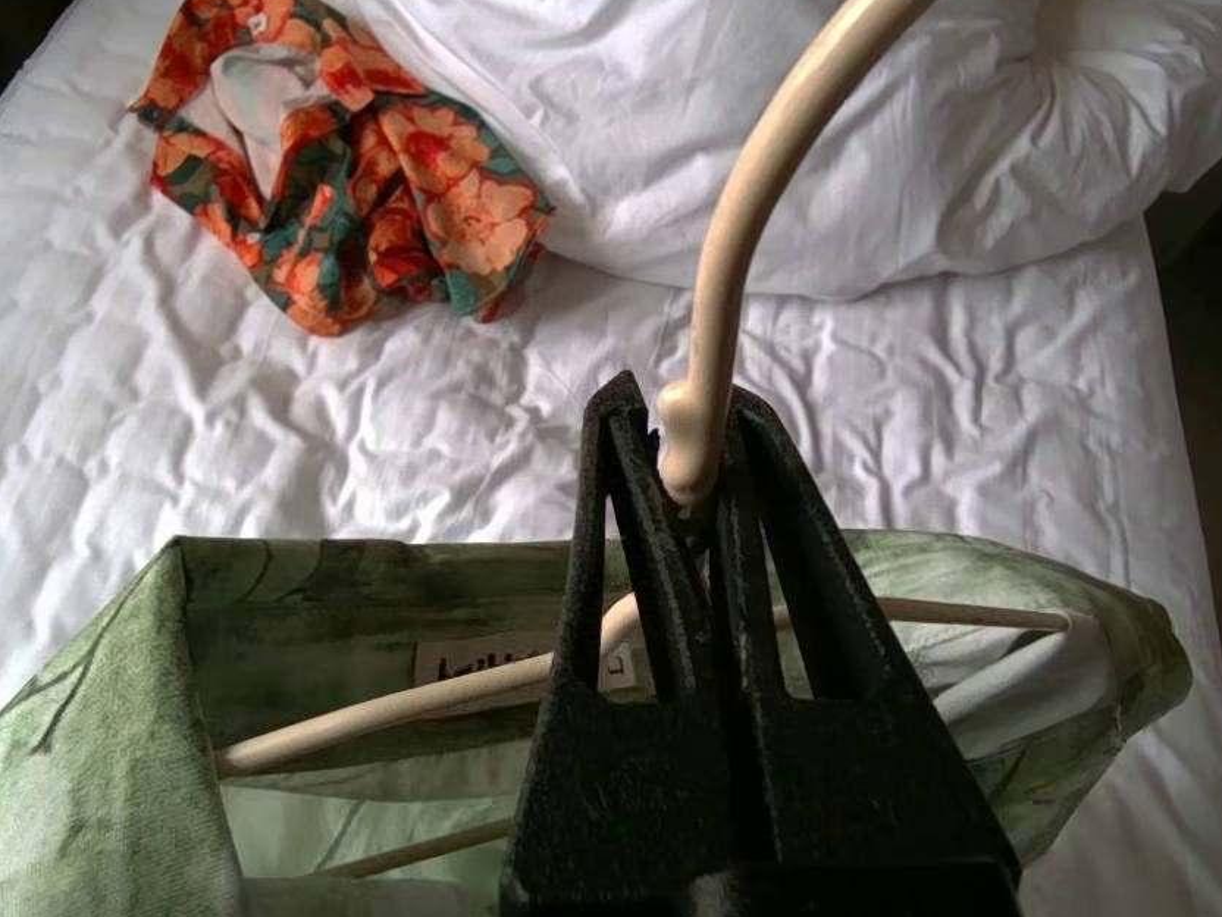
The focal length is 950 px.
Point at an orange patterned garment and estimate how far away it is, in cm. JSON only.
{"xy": [345, 174], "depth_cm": 77.8}
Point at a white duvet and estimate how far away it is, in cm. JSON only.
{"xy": [58, 401], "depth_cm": 75.8}
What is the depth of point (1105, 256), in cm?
94.1
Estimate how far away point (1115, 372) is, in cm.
86.8
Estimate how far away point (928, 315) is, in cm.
87.8
